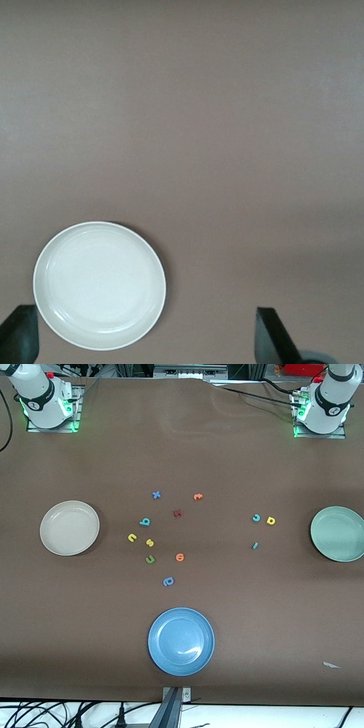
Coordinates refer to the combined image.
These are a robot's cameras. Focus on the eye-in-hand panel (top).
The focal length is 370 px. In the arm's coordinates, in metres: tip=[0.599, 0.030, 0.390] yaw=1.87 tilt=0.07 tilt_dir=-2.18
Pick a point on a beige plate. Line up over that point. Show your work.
Beige plate: at (99, 285)
Where the gripper would land: (176, 205)
Error right in the image ~ -0.119 m
Error up in the image ~ -0.122 m
Image right, in the arm's axes = (cos(yaw), sin(yaw)) = (cos(1.87), sin(1.87)) = (-0.295, 0.956)
Image up, in the arm's axes = (-sin(yaw), cos(yaw)) = (-0.956, -0.295)
Move = error right * image right + error up * image up = -0.119 * (-0.295, 0.956) + (-0.122) * (-0.956, -0.295) = (0.152, -0.078) m
Target = tip + move = (0.599, 0.030) + (0.152, -0.078) = (0.751, -0.048) m
Distance to move = sqrt(0.152**2 + (-0.078)**2) = 0.171 m
Lined up to begin with (within 0.02 m)? 0.171 >= 0.02, so no
